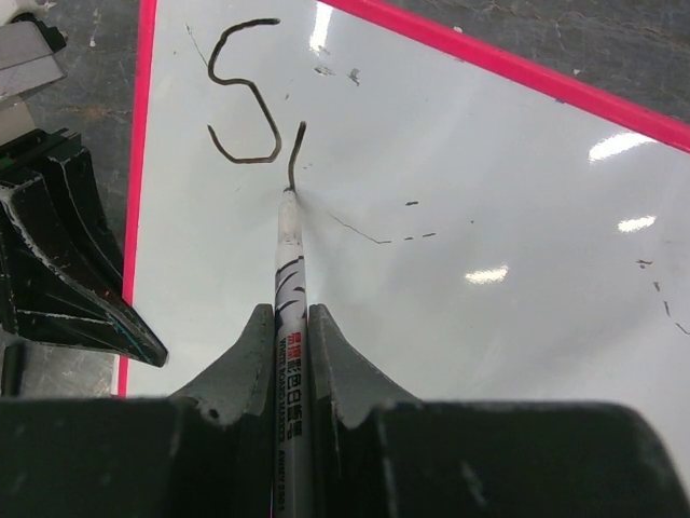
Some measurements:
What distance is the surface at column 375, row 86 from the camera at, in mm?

146 millimetres

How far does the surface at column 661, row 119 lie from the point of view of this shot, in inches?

5.3 inches

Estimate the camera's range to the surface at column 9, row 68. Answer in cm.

16.1 centimetres

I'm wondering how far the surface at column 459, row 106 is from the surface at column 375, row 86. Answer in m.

0.026 metres

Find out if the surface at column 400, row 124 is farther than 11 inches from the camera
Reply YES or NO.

NO

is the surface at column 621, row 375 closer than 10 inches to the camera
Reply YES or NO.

YES

